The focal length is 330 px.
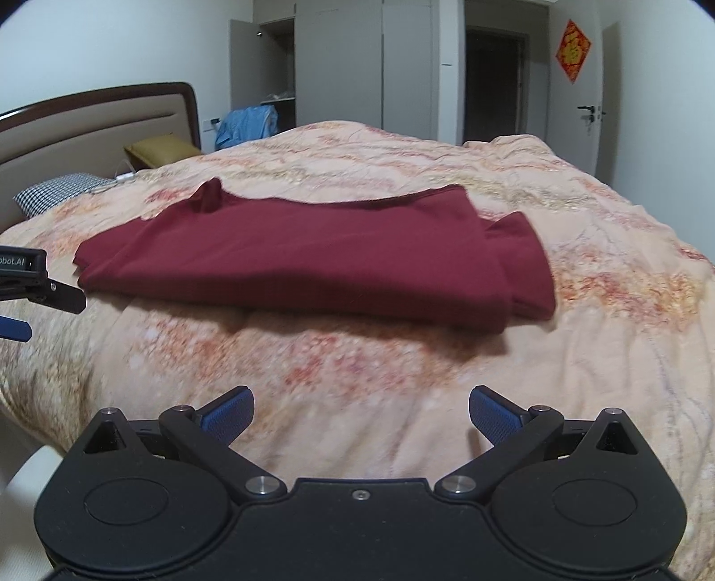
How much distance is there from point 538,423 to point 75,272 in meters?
0.457

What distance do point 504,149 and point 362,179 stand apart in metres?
0.915

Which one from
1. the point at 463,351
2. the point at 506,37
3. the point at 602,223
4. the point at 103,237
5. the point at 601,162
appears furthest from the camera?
the point at 506,37

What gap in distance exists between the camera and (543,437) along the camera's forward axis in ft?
0.237

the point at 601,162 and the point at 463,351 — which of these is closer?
the point at 463,351

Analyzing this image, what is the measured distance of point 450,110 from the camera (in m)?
2.440

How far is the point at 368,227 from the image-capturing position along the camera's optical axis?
0.359 meters

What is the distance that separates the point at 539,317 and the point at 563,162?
38.64 inches

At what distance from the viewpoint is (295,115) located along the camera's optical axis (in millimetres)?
2745

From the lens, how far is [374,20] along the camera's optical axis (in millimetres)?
2107

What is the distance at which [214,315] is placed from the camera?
234mm

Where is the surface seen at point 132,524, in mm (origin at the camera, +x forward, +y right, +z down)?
(37, -39, 36)

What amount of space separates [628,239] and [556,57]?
2.715m

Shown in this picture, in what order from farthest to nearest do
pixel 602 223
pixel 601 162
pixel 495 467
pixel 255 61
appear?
pixel 255 61, pixel 601 162, pixel 602 223, pixel 495 467

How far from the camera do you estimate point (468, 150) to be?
1.216m

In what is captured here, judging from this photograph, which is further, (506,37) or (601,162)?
(506,37)

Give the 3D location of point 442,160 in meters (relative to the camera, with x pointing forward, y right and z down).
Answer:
(0.861, 0.226, -0.417)

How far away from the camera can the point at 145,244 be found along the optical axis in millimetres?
309

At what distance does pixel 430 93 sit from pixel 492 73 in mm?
1801

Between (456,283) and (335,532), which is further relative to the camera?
(456,283)

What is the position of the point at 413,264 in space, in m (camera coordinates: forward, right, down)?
(0.224, 0.035, -0.029)

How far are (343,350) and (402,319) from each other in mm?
45

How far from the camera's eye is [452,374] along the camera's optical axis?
184mm
